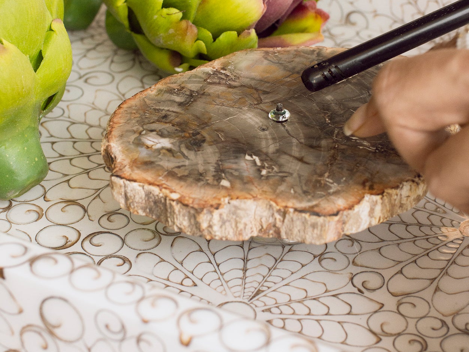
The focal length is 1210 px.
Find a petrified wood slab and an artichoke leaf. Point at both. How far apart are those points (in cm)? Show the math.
Petrified wood slab: at (256, 156), depth ≈ 47.1 cm
Artichoke leaf: at (54, 63), depth ≈ 50.0 cm
Offset across the image ≈ 9.2 cm
Depth offset = 50.0 − 47.1 = 2.9 cm
Total distance = √(offset across the image² + depth offset²) = √(9.2² + 2.9²) = 9.6 cm
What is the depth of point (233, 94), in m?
0.503
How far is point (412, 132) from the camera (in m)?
0.439
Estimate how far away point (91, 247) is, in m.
0.484
